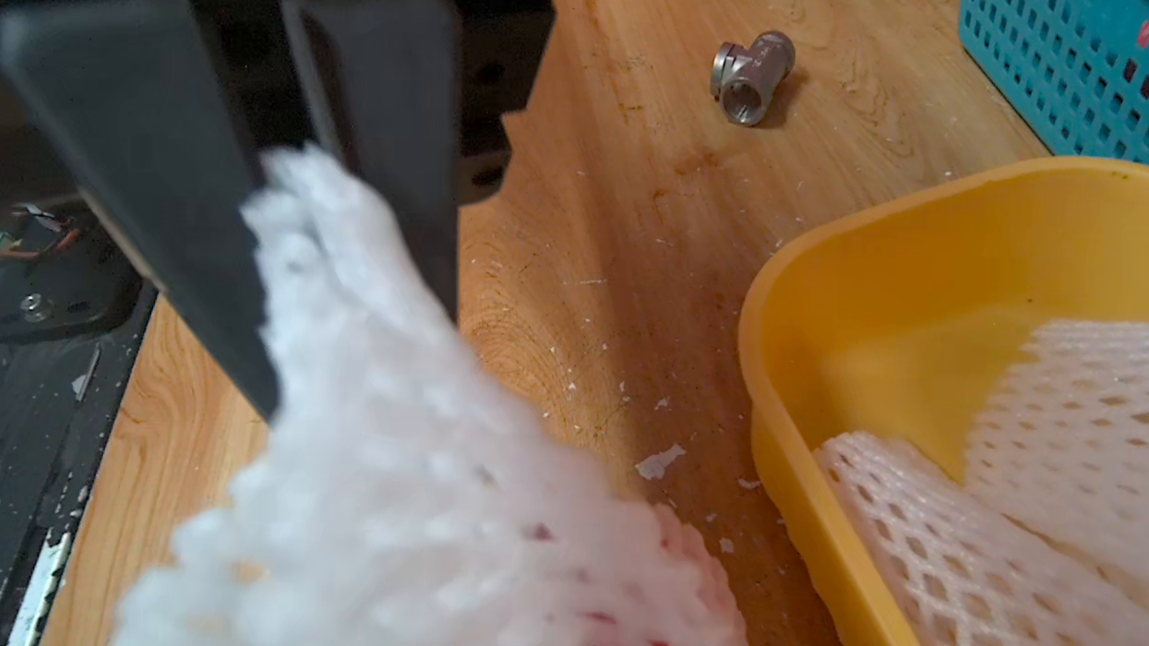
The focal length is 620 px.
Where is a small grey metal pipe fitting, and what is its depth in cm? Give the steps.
Position in the image: (751, 67)
Edges: (717, 54), (775, 88)
Apparent size = √((775 − 717)² + (88 − 54)²) = 67 px
Physical size ≈ 3.7 cm
Depth = focal length × physical size / apparent size = 620 × 3.7 / 67 = 34.2 cm
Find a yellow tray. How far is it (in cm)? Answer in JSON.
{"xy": [899, 306], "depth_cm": 23.6}
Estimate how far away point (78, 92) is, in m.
0.068
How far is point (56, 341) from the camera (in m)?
0.303
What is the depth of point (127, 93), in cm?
7.0
